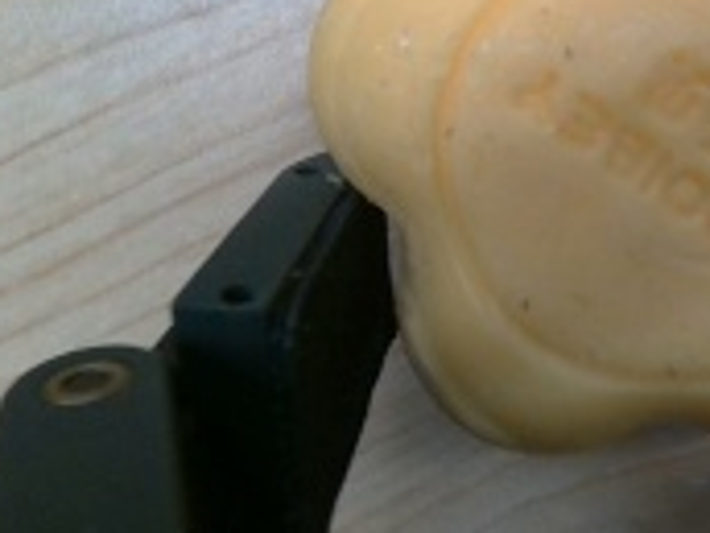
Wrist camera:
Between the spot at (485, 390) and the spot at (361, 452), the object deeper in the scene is the spot at (361, 452).
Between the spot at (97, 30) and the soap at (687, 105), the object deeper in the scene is the spot at (97, 30).
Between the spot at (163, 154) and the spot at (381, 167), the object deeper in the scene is the spot at (163, 154).
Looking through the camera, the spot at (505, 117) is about 7 cm away.
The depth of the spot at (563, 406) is 7 cm.
